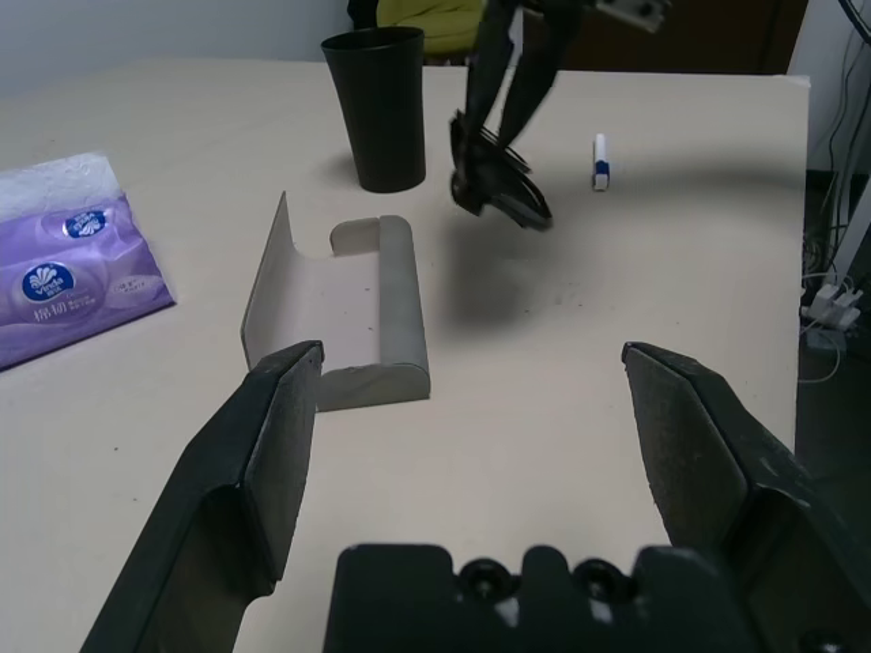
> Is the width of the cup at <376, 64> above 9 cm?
nope
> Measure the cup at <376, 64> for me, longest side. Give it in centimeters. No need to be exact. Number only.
13
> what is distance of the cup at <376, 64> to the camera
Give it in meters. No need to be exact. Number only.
0.39
